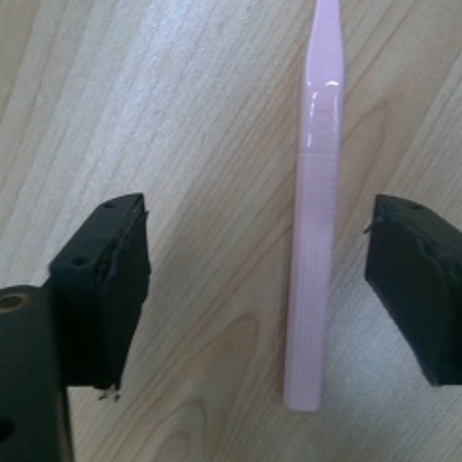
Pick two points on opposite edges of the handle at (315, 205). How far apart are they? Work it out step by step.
True size ≈ 1.2 cm
Opposite edges: (296, 204), (336, 207)
Size in the image = √((336 - 296)² + (207 - 204)²) = 40 px
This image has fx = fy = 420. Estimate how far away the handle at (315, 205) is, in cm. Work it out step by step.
Distance from the camera = focal length × true size / size in the image = 420 × 1.2 / 40 = 12.6 cm
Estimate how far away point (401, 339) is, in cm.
14.3
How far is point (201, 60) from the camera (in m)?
0.129
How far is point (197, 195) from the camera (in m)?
0.136
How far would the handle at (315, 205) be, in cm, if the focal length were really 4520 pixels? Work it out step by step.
Distance from the camera = focal length × true size / size in the image = 4520 × 1.2 / 40 = 135.6 cm
